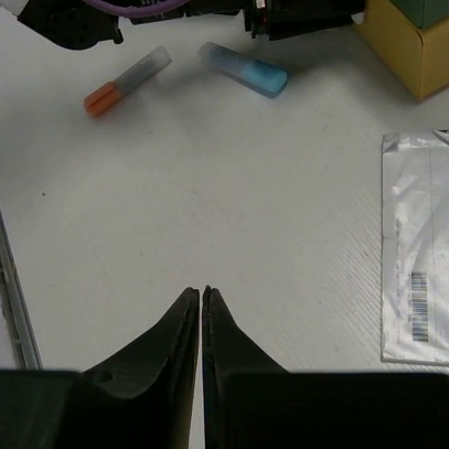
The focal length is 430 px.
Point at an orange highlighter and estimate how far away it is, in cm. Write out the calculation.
Location: (117, 89)
Endpoints: (86, 111), (166, 53)
Span in the image = √((166 - 86)² + (111 - 53)²) = 99 px
Actual span ≈ 11.6 cm
Depth = focal length · actual span / span in the image = 430 · 11.6 / 99 = 50.4 cm
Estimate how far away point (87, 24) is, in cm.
37.7
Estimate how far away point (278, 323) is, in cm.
34.1
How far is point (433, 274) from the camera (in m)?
0.310
